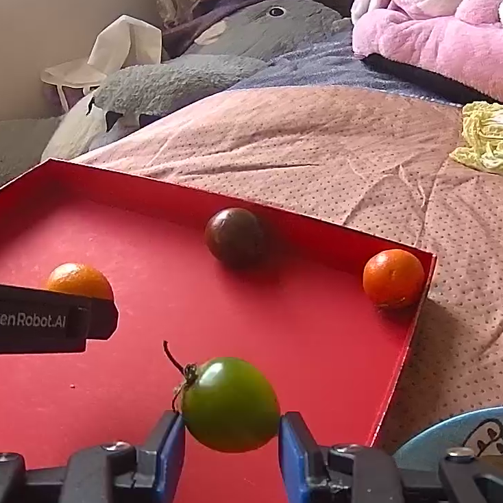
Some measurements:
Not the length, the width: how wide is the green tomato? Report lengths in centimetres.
About 3 cm
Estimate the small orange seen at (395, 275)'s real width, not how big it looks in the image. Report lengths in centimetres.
About 4 cm
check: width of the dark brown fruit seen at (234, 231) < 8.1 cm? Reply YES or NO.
YES
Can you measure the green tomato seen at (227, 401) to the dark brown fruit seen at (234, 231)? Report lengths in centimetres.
About 21 cm
